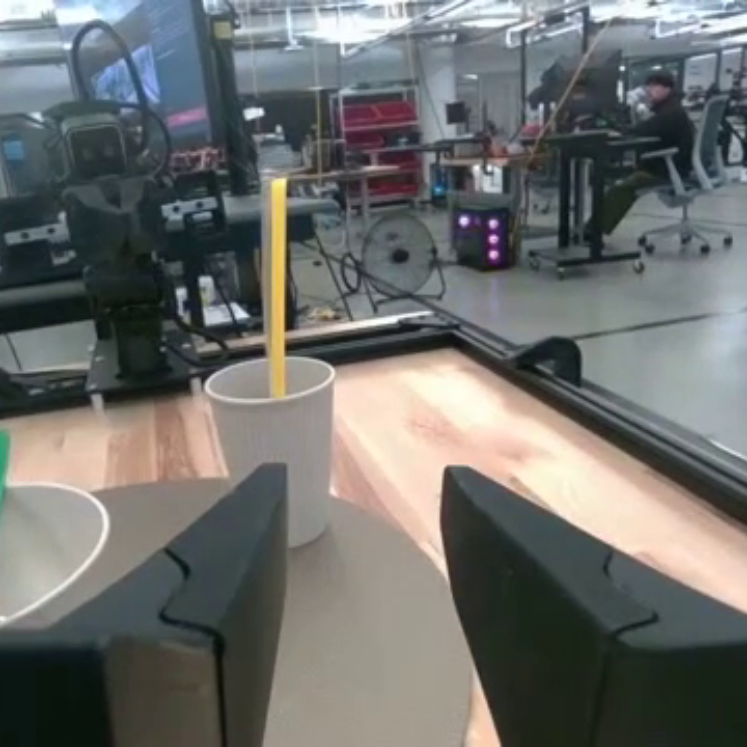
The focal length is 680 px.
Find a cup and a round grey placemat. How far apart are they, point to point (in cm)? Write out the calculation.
Cup: at (274, 432), depth ~ 40.6 cm
Round grey placemat: at (372, 675), depth ~ 32.6 cm
Offset across the image ~ 12.2 cm
Depth offset = 40.6 - 32.6 = 8.0 cm
Total distance = sqrt(offset across the image**2 + depth offset**2) = sqrt(12.2**2 + 8.0**2) = 14.6 cm
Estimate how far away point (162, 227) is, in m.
0.572
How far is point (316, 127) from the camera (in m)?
4.528
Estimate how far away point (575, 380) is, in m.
0.664
